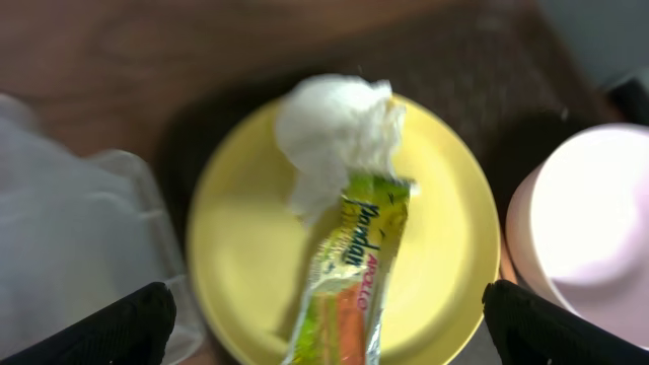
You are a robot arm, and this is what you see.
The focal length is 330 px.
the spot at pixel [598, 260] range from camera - 21.5 centimetres
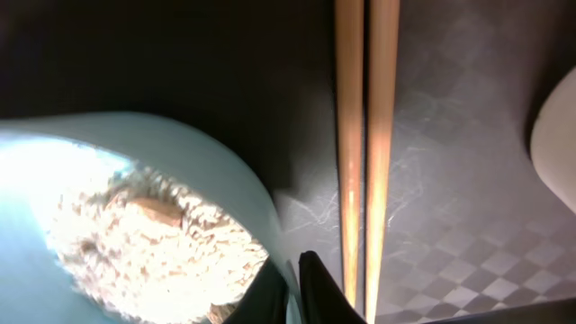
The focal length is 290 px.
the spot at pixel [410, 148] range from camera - 10.3 centimetres
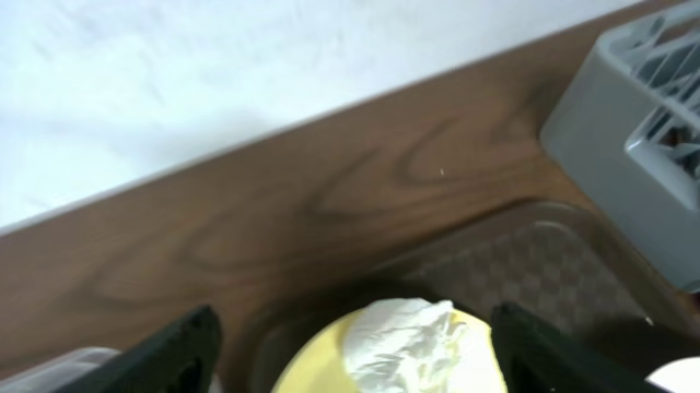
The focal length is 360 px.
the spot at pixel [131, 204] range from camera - 34.2 centimetres
